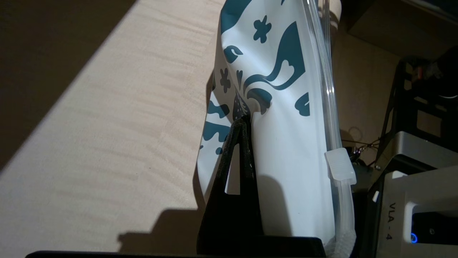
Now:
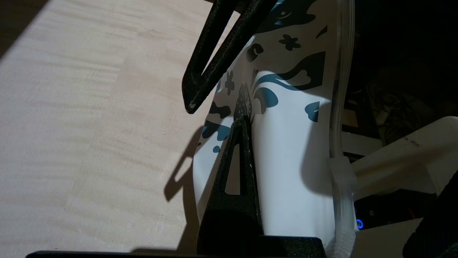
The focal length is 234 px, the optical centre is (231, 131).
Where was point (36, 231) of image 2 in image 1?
[138, 151]
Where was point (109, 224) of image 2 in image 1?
[188, 161]
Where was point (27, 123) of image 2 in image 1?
[139, 67]
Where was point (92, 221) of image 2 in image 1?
[176, 155]
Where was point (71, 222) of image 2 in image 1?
[162, 152]
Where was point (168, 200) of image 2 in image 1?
hidden
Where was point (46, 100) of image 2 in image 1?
[154, 51]
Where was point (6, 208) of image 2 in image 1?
[121, 129]
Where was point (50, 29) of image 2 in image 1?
out of view
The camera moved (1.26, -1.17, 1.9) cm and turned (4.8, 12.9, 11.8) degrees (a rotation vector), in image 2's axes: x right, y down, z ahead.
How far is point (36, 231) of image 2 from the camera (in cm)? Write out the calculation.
Same point in image 1: (138, 151)
Lens distortion: small
Without the rotation = (138, 151) rotated by (-4.8, -12.9, -11.8) degrees = (78, 202)
Shift in x = 78 - 36 = 42 px
Pixels from centre = 78 - 231 = -153 px
Depth = (focal length * move right - pixels from centre * move ahead) / shift = (234 * 1.26 - (-153) * 1.9) / 42 = (294.84 - (-290.7)) / 42 = 585.54 / 42 = 13.9 cm
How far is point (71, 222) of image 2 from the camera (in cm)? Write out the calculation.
Same point in image 1: (162, 152)
Lens distortion: small
Without the rotation = (162, 152) rotated by (-4.8, -12.9, -11.8) degrees = (107, 196)
Shift in x = 107 - 71 = 36 px
Pixels from centre = 107 - 231 = -124 px
Depth = (focal length * move right - pixels from centre * move ahead) / shift = (234 * 1.26 - (-124) * 1.9) / 36 = (294.84 - (-235.6)) / 36 = 530.44 / 36 = 14.7 cm
